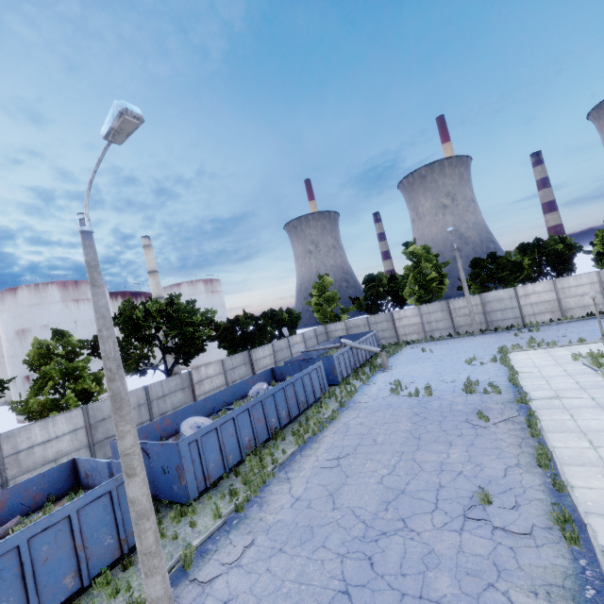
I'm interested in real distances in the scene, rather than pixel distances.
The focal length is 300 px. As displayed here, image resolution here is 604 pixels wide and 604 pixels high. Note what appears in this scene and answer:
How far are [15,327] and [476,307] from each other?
5440 cm

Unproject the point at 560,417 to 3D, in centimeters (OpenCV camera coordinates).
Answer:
(930, 417, 1088)

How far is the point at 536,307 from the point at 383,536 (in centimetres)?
2851

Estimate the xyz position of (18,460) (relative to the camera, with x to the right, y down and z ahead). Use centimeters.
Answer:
(-1138, 634, 1212)

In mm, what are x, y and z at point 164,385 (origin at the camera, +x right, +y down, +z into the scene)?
(-8149, 4957, 17922)

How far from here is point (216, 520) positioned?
372 inches

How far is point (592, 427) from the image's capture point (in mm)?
9859

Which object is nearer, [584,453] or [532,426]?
[584,453]

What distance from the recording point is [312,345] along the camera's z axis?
34312mm

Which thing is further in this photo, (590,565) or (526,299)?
(526,299)

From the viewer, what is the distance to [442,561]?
633 cm

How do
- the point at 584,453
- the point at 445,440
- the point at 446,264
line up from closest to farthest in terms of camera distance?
the point at 584,453
the point at 445,440
the point at 446,264

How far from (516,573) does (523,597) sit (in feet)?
1.61

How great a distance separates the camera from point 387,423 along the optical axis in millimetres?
13734

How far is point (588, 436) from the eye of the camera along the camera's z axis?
9.36 metres

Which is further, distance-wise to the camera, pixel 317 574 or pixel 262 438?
pixel 262 438

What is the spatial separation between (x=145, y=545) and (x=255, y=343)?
70.0 feet

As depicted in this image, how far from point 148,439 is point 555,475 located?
49.1 feet

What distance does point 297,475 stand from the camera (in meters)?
11.0

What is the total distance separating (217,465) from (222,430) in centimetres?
125

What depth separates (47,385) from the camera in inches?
678

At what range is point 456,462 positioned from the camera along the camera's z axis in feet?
31.5

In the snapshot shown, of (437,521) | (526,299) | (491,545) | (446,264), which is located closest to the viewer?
(491,545)
